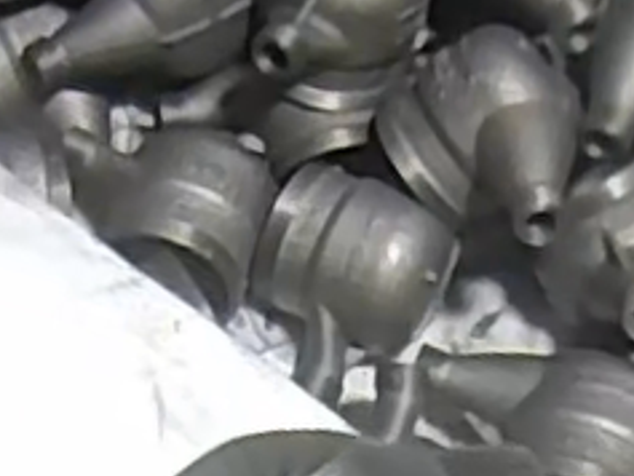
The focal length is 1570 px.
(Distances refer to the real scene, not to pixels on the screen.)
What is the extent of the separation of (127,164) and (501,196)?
178 mm

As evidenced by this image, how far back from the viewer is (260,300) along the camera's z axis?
764mm

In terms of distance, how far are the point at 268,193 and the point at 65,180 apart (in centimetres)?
9.8

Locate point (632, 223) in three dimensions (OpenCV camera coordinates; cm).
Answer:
(14.5, -0.7, 74.1)

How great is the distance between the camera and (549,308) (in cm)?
80.7

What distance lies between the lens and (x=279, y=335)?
0.791 metres

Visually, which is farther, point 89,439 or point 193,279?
point 193,279

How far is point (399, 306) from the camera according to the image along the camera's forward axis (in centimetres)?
74.3

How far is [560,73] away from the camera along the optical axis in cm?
74.5

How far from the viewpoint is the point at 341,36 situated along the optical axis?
2.421ft

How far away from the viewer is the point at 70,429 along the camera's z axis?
456mm

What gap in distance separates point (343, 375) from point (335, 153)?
4.28 inches

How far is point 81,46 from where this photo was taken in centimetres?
75.9

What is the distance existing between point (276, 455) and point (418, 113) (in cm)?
45.2

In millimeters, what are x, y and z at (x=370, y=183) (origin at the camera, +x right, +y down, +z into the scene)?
(25, -26, 760)

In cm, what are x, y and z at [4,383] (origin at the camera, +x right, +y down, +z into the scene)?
(-9.1, 4.3, 45.5)

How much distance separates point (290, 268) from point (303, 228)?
0.021 m

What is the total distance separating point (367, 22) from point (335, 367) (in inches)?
6.49

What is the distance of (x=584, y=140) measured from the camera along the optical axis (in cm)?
74.4
